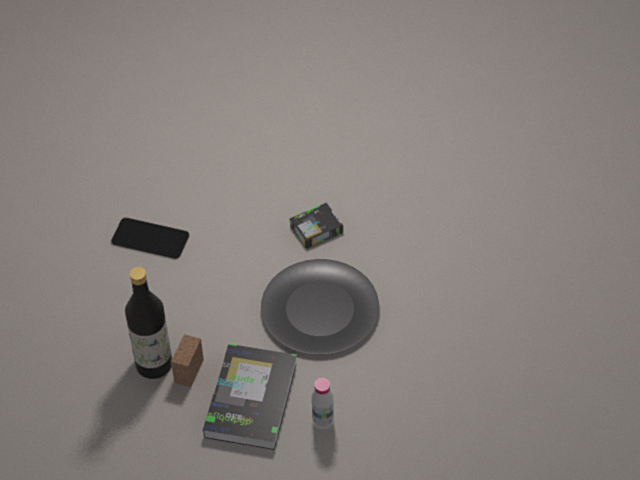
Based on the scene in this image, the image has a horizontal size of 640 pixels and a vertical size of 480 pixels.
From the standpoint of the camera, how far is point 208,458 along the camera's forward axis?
2.762 m

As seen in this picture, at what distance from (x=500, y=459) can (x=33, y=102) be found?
1420mm

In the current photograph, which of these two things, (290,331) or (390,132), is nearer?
(290,331)

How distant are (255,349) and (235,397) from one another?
0.120 metres

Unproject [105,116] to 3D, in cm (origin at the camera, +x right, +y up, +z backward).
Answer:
(-50.4, 29.0, -334.7)

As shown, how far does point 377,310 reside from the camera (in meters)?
2.963

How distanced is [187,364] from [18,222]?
1.961 ft

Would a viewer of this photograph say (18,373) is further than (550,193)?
No

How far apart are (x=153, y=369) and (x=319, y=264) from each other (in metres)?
0.436

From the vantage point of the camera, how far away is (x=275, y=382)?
9.301 feet

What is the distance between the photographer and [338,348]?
2.905 metres

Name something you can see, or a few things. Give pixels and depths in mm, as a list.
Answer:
- box [316,225]: 3091 mm
- phone [150,238]: 3101 mm

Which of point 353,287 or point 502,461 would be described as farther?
point 353,287

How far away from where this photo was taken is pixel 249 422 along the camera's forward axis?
2.777 meters

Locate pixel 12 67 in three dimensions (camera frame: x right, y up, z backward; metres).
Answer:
(-0.747, 0.419, -3.455)

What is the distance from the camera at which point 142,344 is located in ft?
9.141

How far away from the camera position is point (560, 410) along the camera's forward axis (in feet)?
9.255

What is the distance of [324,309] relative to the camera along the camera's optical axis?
2.979 meters
